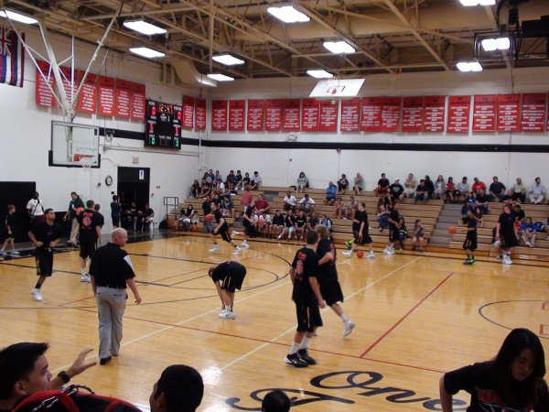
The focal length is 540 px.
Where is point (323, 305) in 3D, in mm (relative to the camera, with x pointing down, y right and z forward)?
(1357, 669, 7340)

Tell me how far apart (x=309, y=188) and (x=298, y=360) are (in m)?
19.9

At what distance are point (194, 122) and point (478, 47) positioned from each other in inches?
667

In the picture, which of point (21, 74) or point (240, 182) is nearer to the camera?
point (21, 74)

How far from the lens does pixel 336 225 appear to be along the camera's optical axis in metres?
23.2

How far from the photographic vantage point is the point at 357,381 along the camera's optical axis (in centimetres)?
659

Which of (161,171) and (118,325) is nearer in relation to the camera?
(118,325)

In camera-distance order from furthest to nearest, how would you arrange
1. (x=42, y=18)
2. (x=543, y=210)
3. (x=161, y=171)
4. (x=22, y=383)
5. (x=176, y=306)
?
(x=161, y=171) → (x=543, y=210) → (x=42, y=18) → (x=176, y=306) → (x=22, y=383)

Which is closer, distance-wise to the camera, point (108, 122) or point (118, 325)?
point (118, 325)

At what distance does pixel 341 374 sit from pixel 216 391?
167 centimetres

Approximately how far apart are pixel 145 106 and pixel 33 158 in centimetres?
652

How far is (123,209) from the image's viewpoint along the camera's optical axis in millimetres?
24266

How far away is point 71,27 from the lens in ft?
63.8

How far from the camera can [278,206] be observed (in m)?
25.4

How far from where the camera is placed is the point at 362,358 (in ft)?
24.6

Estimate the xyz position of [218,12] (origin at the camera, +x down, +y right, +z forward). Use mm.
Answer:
(-6194, -1801, 17188)

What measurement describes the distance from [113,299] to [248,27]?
579 inches

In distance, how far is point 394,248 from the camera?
2116 centimetres

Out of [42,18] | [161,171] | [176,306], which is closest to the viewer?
[176,306]

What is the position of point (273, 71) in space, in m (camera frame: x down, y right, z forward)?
(-6.81, -0.07, 27.27)

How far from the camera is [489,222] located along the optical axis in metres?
21.6

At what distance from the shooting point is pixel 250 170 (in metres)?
28.4

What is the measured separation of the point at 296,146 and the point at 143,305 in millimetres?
18065
